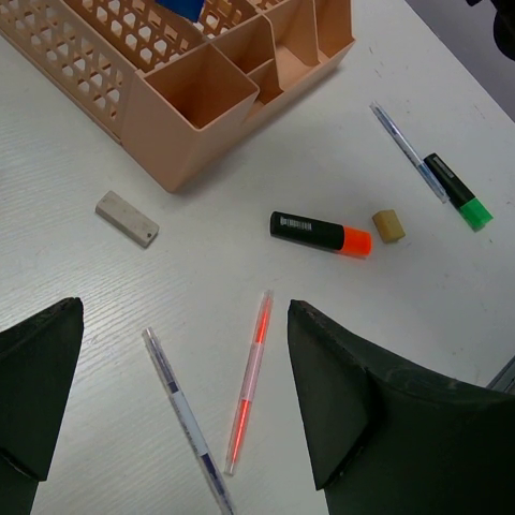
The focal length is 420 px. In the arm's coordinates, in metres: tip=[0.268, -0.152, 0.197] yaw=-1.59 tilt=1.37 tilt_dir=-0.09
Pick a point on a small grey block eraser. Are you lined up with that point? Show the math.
Small grey block eraser: at (127, 218)
Spot straight below the gripper: (113, 394)
Error right in the picture ~ -0.005 m, after correcting for the viewing angle (in raw pixels, the point is right of the landing spot)
Error up in the picture ~ 0.141 m
Picture right, in the arm's axes = (cos(yaw), sin(yaw)) = (cos(-1.59), sin(-1.59)) = (-0.019, -1.000)
Picture up, in the arm's axes = (-sin(yaw), cos(yaw)) = (1.000, -0.019)
Move = error right * picture right + error up * picture up = -0.005 * (-0.019, -1.000) + 0.141 * (1.000, -0.019) = (0.141, 0.002) m
Goal = tip + move = (0.268, -0.152) + (0.141, 0.002) = (0.409, -0.150) m
Distance to move = sqrt(0.141**2 + 0.002**2) = 0.141 m
Lined up (within 0.02 m)? 0.141 >= 0.02, so no
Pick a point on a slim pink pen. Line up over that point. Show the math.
Slim pink pen: at (249, 381)
Spot straight below the gripper: (113, 394)
Error right in the picture ~ 0.106 m
Error up in the picture ~ 0.015 m
Picture right, in the arm's axes = (cos(yaw), sin(yaw)) = (cos(-1.59), sin(-1.59)) = (-0.019, -1.000)
Picture up, in the arm's axes = (-sin(yaw), cos(yaw)) = (1.000, -0.019)
Move = error right * picture right + error up * picture up = 0.106 * (-0.019, -1.000) + 0.015 * (1.000, -0.019) = (0.013, -0.106) m
Goal = tip + move = (0.268, -0.152) + (0.013, -0.106) = (0.281, -0.258) m
Distance to move = sqrt(0.013**2 + (-0.106)**2) = 0.107 m
Lined up before the move (within 0.02 m)? 0.107 >= 0.02, so no
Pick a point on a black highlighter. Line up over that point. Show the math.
Black highlighter: at (319, 233)
Spot straight below the gripper: (113, 394)
Error right in the picture ~ 0.178 m
Error up in the picture ~ 0.156 m
Picture right, in the arm's axes = (cos(yaw), sin(yaw)) = (cos(-1.59), sin(-1.59)) = (-0.019, -1.000)
Picture up, in the arm's axes = (-sin(yaw), cos(yaw)) = (1.000, -0.019)
Move = error right * picture right + error up * picture up = 0.178 * (-0.019, -1.000) + 0.156 * (1.000, -0.019) = (0.153, -0.181) m
Goal = tip + move = (0.268, -0.152) + (0.153, -0.181) = (0.421, -0.333) m
Distance to move = sqrt(0.153**2 + (-0.181)**2) = 0.237 m
Lined up before the move (within 0.02 m)? 0.237 >= 0.02, so no
